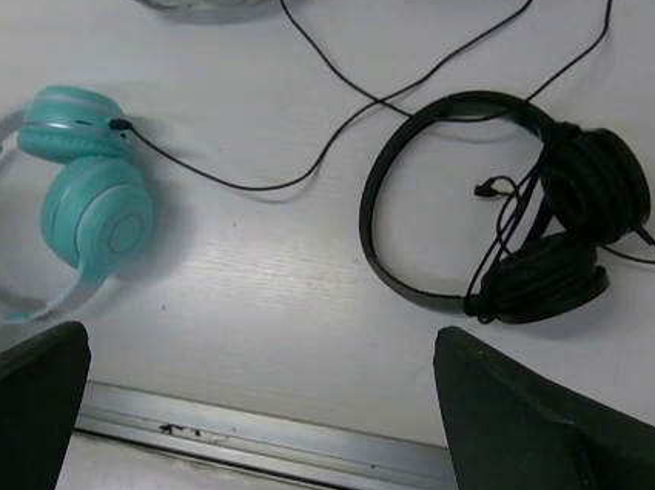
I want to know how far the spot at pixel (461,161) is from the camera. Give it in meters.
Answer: 0.434 m
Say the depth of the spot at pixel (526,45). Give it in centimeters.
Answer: 43.8 cm
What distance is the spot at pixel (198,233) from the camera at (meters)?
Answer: 0.470 m
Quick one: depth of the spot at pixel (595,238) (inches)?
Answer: 14.5 in
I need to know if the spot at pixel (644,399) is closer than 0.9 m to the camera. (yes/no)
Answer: Yes
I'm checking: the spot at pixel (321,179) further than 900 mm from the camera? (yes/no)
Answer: No
